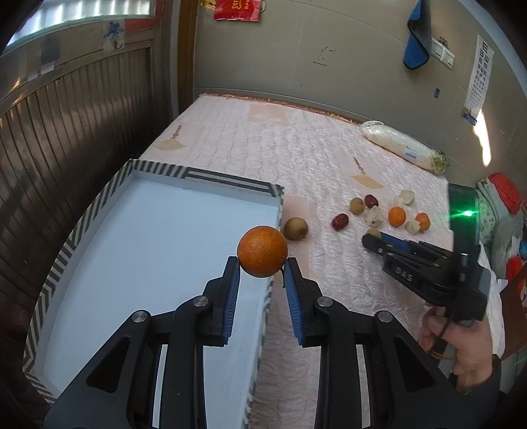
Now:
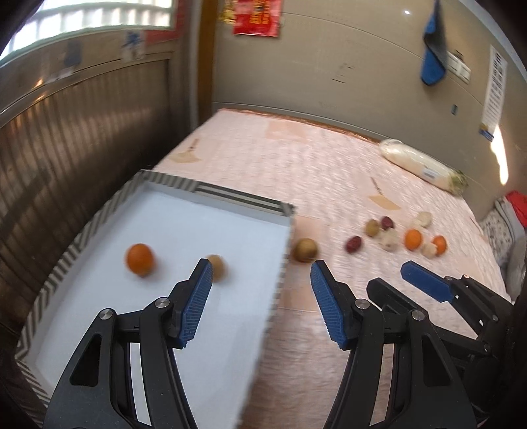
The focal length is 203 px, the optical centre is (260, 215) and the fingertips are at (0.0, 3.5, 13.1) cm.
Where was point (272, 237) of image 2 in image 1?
[262, 218]
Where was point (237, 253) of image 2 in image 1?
[230, 235]
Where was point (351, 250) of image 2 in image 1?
[338, 227]
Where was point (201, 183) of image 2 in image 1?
[190, 169]
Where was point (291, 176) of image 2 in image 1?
[276, 158]
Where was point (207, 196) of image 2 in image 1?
[196, 181]
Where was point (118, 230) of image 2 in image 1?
[110, 222]
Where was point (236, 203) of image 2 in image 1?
[225, 186]
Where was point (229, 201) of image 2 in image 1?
[219, 185]
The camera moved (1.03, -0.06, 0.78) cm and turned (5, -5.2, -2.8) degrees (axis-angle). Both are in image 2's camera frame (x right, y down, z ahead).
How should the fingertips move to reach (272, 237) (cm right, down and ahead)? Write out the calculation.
In image 1: (262, 218)
Lens distortion: small
Corrected for the turn = (262, 218) rotated by (-5, 5.2, 2.8) degrees = (280, 236)
Disparity in x = 280 - 272 = 8 px, too small to triangulate
Depth ≈ 24.1 cm
Right of the camera = (x - centre x) · depth / focal length = (272 - 260) · 24.1 / 203 = 1.4 cm
Down from the camera = (y - centre y) · depth / focal length = (237 - 215) · 24.1 / 203 = 2.6 cm
From the fingertips = (right, down, depth) - fingertips = (1.4, 2.6, 24.1) - (0.0, 3.5, 13.1) = (1.4, -0.9, 11.0) cm
Between the fingers? no
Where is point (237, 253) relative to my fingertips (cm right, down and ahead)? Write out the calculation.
In image 1: (230, 235)
Lens distortion: small
Corrected for the turn = (230, 235) rotated by (-5, 5.2, 2.8) degrees = (247, 252)
Disparity in x = 247 - 237 = 10 px
Pixels from centre = 247 - 260 = -13 px
Depth = (focal length · move right - pixels from centre · move ahead) / disparity = (203 · 1.03 - (-13) · 0.78) / 10 = (209.09 - (-10.14)) / 10 = 219.23 / 10 = 21.9 cm
Right of the camera = (x - centre x) · depth / focal length = (237 - 260) · 21.9 / 203 = -2.5 cm
Down from the camera = (y - centre y) · depth / focal length = (253 - 215) · 21.9 / 203 = 4.1 cm
From the fingertips = (right, down, depth) - fingertips = (-2.5, 4.1, 21.9) - (0.0, 3.5, 13.1) = (-2.5, 0.6, 8.8) cm
Between the fingers? no
